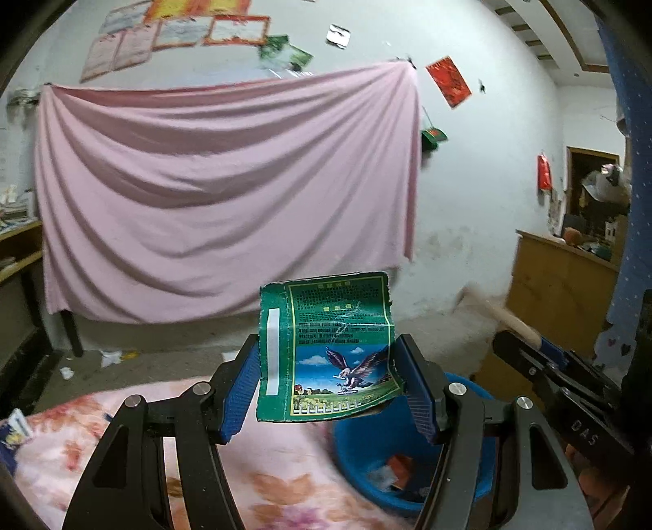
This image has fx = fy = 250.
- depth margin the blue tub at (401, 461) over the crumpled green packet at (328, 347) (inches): 12
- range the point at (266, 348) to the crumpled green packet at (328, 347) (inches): 1
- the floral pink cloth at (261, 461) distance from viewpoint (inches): 7
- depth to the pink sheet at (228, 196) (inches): 34
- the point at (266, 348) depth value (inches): 4
